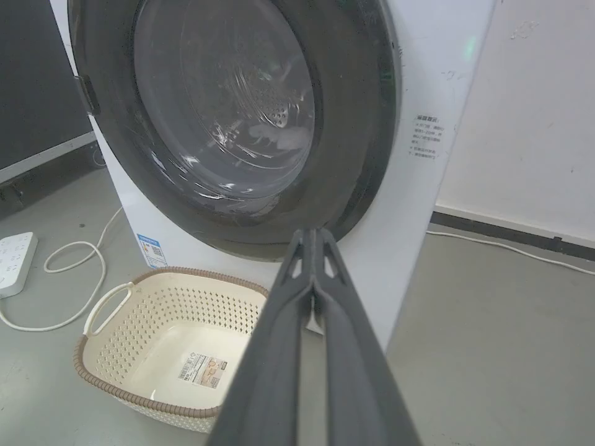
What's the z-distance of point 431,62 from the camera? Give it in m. 0.287 m.
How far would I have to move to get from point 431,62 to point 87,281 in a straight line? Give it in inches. 35.4 in.
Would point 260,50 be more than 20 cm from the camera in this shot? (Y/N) Y.
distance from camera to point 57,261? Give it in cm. 85.7 cm.
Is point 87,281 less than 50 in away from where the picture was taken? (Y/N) Y.
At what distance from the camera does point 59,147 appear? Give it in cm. 108.1 cm.
